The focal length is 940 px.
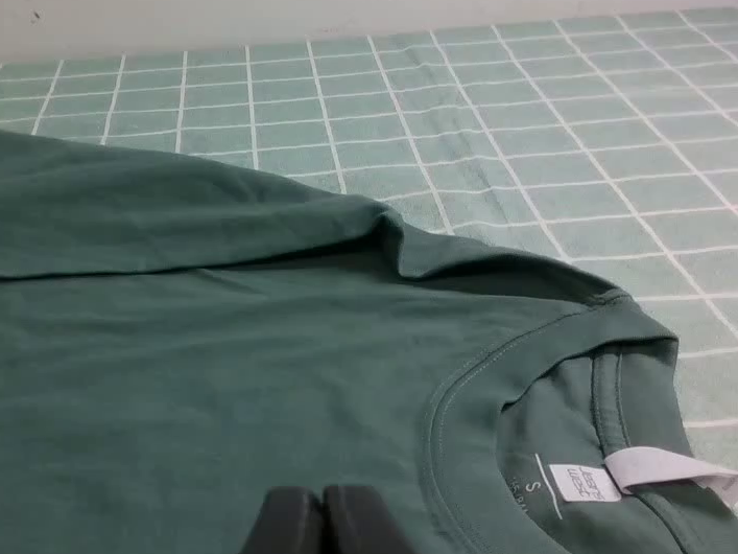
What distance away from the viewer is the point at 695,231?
49.2 cm

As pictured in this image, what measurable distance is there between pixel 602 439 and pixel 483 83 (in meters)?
0.374

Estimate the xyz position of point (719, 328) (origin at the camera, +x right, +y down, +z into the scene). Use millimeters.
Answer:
(149, 22, 418)

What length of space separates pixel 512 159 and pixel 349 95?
0.147 metres

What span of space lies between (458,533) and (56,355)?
19.5 cm

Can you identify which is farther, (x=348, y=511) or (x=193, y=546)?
(x=193, y=546)

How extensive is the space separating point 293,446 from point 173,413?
0.175 ft

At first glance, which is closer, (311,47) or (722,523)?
(722,523)

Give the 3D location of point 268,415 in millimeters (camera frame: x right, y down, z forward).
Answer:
(-40, 55, 371)

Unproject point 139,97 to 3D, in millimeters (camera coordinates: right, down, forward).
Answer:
(-164, -128, 671)

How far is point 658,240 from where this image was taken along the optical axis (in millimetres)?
484

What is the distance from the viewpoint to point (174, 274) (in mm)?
461

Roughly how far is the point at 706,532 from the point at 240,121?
0.415 m

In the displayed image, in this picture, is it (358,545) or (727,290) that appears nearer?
(358,545)

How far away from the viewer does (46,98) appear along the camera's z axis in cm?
67.6

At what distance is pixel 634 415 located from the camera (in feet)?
1.207

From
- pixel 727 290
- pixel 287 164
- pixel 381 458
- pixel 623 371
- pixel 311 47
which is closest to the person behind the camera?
pixel 381 458

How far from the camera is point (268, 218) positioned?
47.8cm

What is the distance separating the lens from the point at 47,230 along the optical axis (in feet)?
1.596

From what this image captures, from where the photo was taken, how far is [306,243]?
0.465m

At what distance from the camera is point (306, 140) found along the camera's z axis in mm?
600

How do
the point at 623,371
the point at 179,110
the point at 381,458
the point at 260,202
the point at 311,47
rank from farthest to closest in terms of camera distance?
the point at 311,47 → the point at 179,110 → the point at 260,202 → the point at 623,371 → the point at 381,458

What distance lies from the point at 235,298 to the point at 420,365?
0.326 feet
